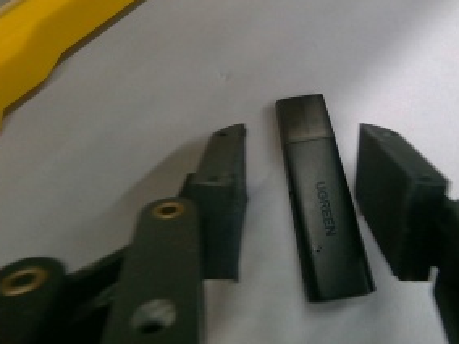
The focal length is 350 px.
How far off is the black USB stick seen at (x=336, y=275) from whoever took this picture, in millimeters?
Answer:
94mm
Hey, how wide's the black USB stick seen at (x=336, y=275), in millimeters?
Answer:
17mm
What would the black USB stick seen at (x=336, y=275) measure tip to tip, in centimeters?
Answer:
6cm
